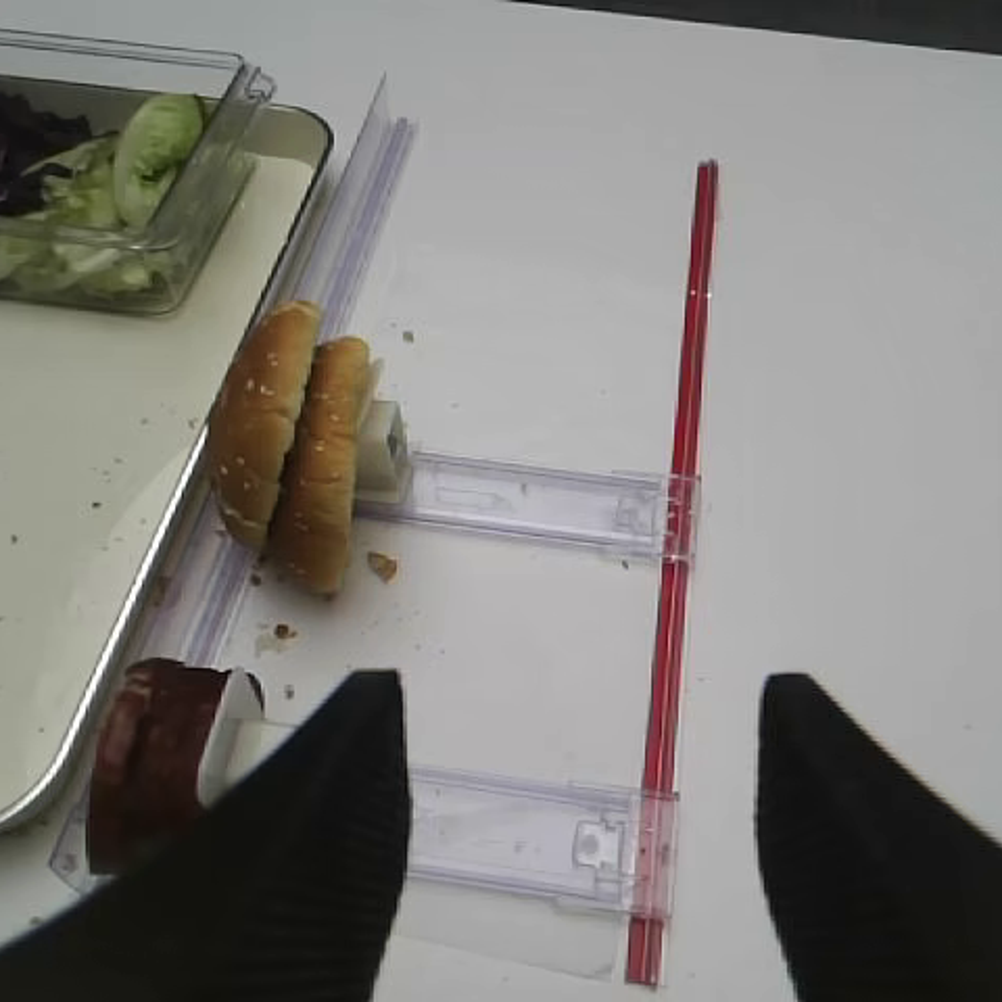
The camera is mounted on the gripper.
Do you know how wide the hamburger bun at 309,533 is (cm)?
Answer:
2.1 centimeters
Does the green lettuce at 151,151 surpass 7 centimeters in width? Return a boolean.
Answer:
false
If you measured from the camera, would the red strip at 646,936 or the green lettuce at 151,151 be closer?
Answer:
the red strip
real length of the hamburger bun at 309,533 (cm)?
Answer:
8.6 centimeters
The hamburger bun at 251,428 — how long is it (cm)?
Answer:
7.3 centimeters
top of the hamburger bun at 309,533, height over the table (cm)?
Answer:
7.8 centimeters
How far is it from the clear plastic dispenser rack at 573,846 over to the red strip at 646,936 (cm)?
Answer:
3.4 centimeters
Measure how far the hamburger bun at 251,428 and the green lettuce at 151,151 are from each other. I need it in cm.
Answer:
21.0 centimeters
